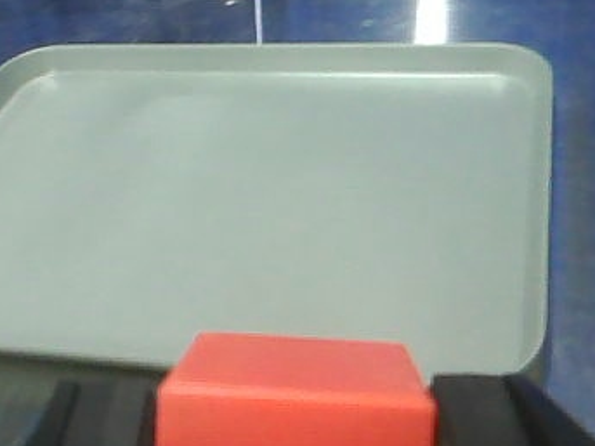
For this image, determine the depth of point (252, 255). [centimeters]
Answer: 40.7 centimeters
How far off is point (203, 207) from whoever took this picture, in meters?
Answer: 0.437 meters
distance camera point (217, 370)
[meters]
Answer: 0.103 meters
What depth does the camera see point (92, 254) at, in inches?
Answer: 16.8 inches
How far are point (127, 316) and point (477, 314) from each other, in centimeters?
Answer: 15.6 centimeters
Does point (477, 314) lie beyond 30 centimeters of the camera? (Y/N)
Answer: Y
